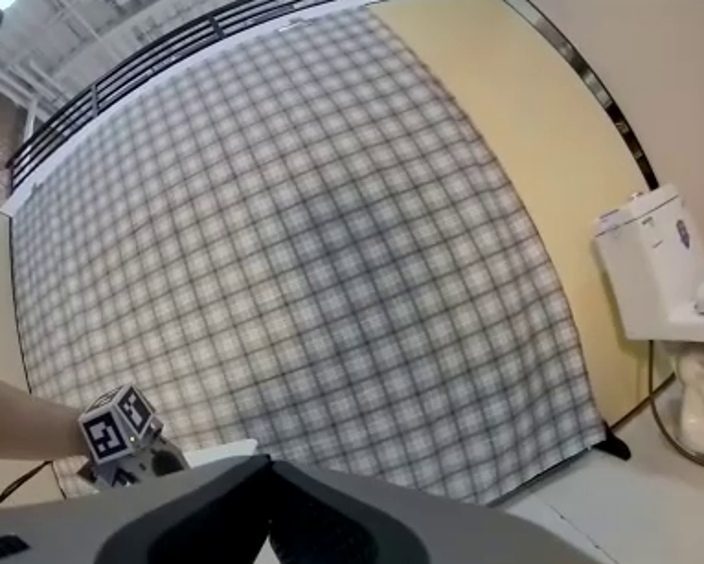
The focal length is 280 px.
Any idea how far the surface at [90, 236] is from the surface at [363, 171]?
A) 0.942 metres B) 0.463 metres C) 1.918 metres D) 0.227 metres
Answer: A)
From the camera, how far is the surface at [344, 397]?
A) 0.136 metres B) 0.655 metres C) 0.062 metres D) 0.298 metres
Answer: B)
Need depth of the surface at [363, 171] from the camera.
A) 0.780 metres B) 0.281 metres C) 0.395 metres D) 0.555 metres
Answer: A)
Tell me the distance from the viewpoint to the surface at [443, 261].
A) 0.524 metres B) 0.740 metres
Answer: B)
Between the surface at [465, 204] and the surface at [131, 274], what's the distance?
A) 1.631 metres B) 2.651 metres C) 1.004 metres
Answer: C)
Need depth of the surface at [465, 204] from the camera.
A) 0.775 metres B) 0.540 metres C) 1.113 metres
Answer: A)
